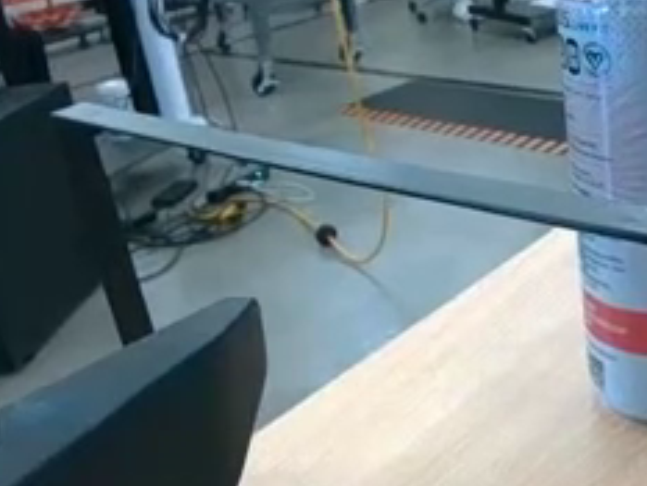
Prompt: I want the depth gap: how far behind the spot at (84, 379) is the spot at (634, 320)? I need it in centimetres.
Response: 20 centimeters

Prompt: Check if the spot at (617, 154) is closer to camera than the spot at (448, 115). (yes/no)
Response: yes

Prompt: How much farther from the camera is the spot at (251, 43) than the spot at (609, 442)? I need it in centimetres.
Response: 446 centimeters

